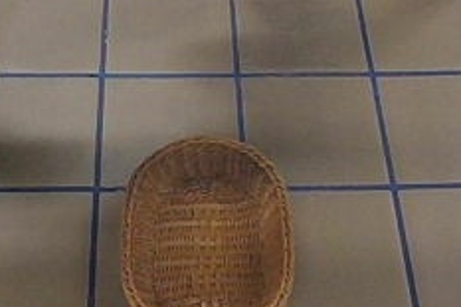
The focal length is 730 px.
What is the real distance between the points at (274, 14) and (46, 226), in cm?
59.7
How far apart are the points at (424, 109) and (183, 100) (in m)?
0.414
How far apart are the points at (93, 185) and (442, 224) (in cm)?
55.4
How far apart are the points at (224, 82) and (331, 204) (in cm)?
30.1
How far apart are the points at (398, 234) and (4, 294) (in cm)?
61.0
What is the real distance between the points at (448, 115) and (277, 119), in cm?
29.0
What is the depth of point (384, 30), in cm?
134.6
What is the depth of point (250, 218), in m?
1.128
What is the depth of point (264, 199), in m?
1.124
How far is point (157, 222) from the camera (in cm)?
112.7
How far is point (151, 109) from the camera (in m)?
1.260
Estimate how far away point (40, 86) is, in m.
1.290
